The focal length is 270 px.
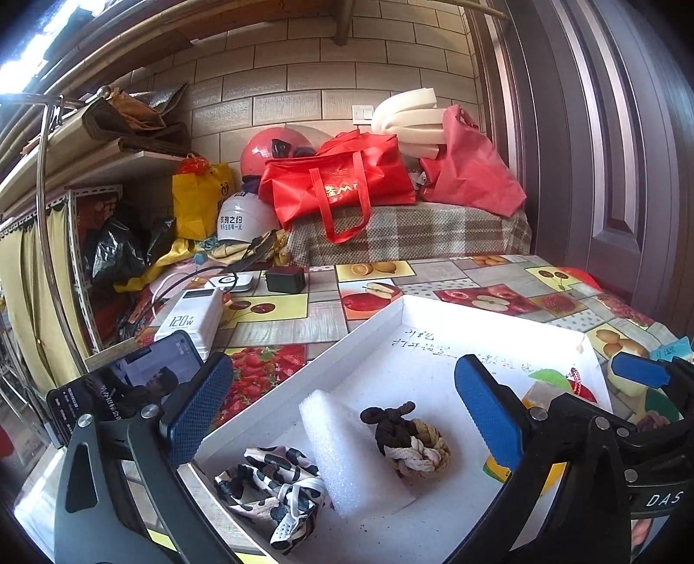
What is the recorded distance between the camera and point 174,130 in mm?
725

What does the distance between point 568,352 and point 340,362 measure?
26.1 cm

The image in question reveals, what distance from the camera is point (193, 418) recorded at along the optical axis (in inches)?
2.67

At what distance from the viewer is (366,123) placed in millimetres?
895

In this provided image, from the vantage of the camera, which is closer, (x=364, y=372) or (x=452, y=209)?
(x=364, y=372)

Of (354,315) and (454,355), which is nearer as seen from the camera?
(454,355)

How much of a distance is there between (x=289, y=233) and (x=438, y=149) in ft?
1.759

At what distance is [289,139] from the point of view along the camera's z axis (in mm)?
728

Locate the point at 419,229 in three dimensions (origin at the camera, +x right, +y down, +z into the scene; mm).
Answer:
(207, -149, 697)

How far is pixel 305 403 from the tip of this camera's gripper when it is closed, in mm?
58

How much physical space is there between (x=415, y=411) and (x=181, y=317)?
11.47 inches

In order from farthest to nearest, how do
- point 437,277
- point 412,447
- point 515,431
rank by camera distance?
point 437,277 → point 412,447 → point 515,431

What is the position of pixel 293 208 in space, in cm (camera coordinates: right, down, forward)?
(-12.6, -19.1, 65.3)

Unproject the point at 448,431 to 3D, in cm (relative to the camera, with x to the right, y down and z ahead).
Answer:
(8.3, 11.6, 17.6)

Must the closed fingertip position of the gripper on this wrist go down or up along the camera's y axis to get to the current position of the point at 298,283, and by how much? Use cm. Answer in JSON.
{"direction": "up", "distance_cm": 3.7}

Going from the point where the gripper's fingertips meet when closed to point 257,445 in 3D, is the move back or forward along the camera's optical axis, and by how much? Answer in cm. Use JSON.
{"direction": "forward", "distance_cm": 3.4}

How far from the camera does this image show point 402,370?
0.837 ft

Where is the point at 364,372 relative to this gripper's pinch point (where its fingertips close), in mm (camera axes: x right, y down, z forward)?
(21, 53, 126)

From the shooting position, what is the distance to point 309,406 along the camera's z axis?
15.7 centimetres

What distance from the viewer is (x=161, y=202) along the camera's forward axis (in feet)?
2.828

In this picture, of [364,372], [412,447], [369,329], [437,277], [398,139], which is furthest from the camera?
[398,139]

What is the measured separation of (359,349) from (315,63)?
109.5 cm

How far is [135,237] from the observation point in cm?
68.6

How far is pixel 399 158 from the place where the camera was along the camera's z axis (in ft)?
2.220

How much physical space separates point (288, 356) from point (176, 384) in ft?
0.444

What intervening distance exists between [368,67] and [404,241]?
30.17 inches

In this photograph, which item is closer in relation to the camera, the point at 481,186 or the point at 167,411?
the point at 167,411
